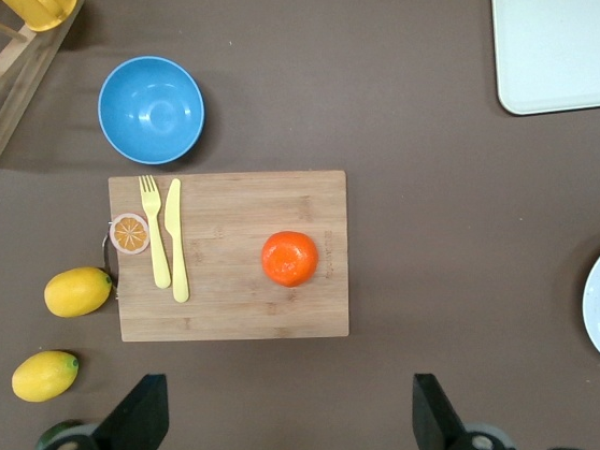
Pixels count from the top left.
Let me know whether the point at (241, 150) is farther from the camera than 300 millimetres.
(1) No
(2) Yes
(2)
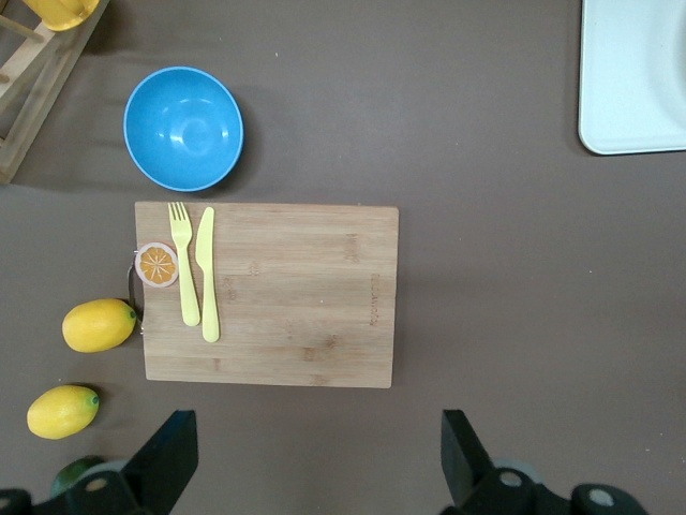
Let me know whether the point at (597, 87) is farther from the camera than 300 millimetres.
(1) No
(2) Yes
(2)
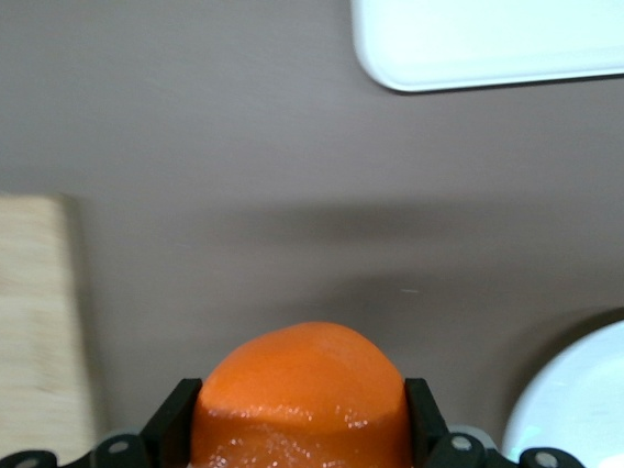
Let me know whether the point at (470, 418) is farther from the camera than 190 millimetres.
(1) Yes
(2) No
(1)
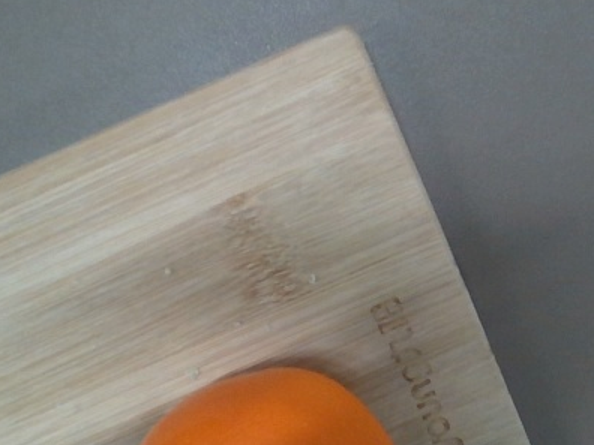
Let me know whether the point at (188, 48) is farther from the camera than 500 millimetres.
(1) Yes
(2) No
(2)
